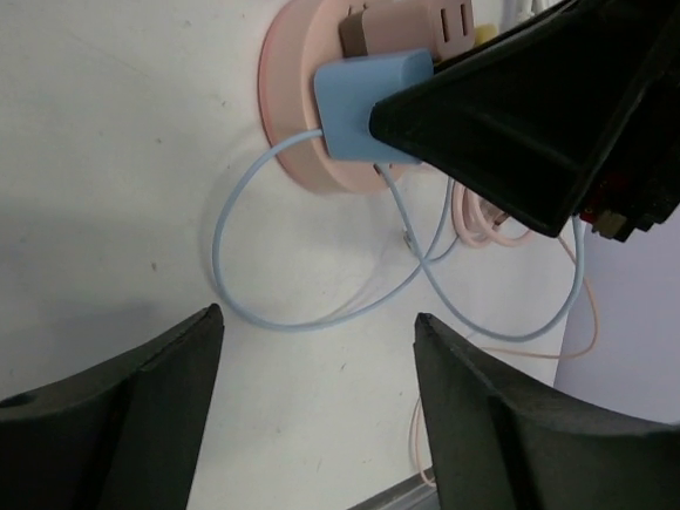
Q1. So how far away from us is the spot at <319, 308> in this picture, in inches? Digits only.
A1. 10.5

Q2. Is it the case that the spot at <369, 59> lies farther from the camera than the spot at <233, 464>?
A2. no

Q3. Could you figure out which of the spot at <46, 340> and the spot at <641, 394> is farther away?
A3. spot at <641, 394>

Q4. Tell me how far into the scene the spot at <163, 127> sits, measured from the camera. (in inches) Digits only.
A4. 7.1

